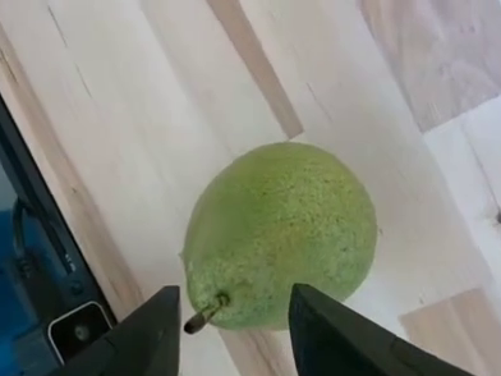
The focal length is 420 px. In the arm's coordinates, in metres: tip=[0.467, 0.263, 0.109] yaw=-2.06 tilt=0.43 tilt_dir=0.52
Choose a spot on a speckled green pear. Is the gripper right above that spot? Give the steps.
Speckled green pear: pixel (281, 232)
Where the gripper would land: (252, 287)
Gap right in the image ≈ 0.005 m
Gap up in the image ≈ 0.014 m
Image right, in the arm's axes = (cos(yaw), sin(yaw)) = (cos(-2.06), sin(-2.06)) = (-0.470, -0.883)
Image up, in the arm's axes = (-sin(yaw), cos(yaw)) = (0.883, -0.470)
Move = gap right × image right + gap up × image up = 0.005 × (-0.470, -0.883) + 0.014 × (0.883, -0.470) = (0.010, -0.011) m
Target = tip + move = (0.467, 0.263) + (0.010, -0.011) = (0.477, 0.252) m
Length of the move = √(0.010² + (-0.011)²) = 0.015 m
Lined up (within 0.02 m)? 0.015 < 0.02, so yes
